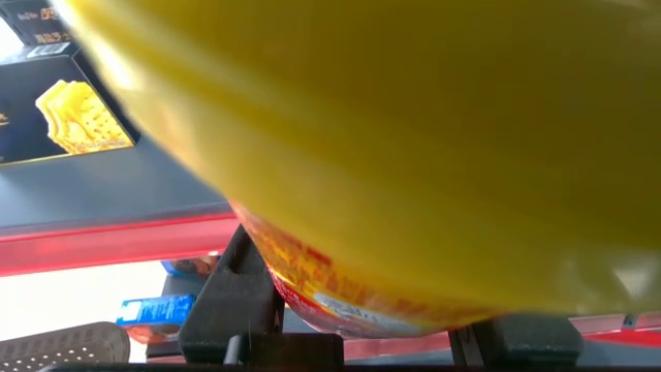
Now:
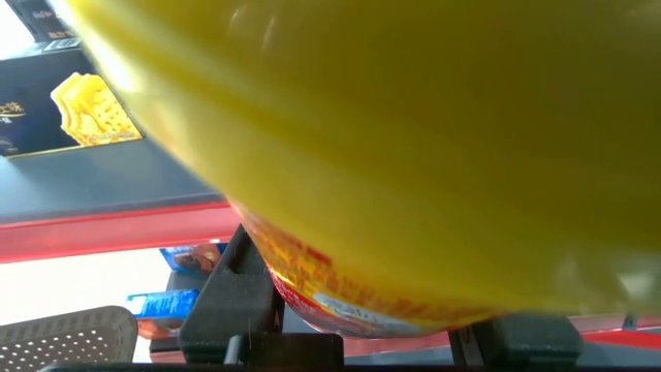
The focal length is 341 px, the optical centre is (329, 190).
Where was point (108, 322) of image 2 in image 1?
[100, 340]
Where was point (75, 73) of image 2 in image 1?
[61, 81]
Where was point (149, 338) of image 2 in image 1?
[145, 343]
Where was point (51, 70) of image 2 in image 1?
[34, 78]
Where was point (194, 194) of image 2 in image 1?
[191, 206]
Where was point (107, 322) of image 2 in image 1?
[99, 340]
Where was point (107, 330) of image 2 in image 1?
[99, 347]
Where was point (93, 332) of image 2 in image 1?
[84, 349]
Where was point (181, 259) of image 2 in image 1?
[177, 263]
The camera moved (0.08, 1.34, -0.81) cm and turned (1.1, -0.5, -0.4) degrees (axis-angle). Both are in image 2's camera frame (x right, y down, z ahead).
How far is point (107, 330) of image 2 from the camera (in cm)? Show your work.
Same point in image 1: (99, 347)
Lens distortion: small
Without the rotation = (99, 347) rotated by (-1.1, 0.5, 0.4) degrees = (100, 352)
Parallax in y = 352 - 330 = 22 px
Pixels from centre = 352 - 190 = 162 px
Depth = (focal length * move down - pixels from centre * move ahead) / parallax = (341 * 1.34 - 162 * (-0.81)) / 22 = (456.94 - (-131.22)) / 22 = 588.16 / 22 = 26.7 cm
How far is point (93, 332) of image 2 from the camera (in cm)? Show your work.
Same point in image 1: (84, 349)
Lens distortion: small
Without the rotation = (84, 349) rotated by (-1.1, 0.5, 0.4) degrees = (85, 354)
Parallax in y = 354 - 332 = 22 px
Pixels from centre = 354 - 190 = 164 px
Depth = (focal length * move down - pixels from centre * move ahead) / parallax = (341 * 1.34 - 164 * (-0.81)) / 22 = (456.94 - (-132.84)) / 22 = 589.78 / 22 = 26.8 cm
